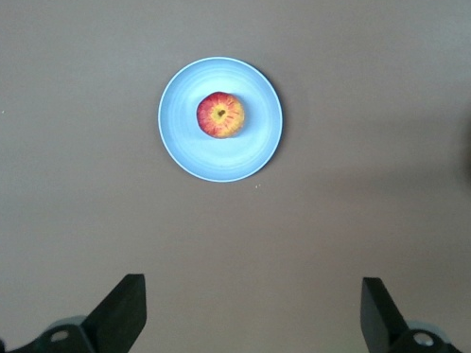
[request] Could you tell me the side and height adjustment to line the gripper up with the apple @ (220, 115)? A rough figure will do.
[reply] left by 7 centimetres, then up by 9 centimetres
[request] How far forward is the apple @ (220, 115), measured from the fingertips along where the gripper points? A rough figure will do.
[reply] 39 centimetres
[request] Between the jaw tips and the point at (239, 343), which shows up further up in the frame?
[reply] the jaw tips
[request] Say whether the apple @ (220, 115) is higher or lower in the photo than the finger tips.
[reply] higher
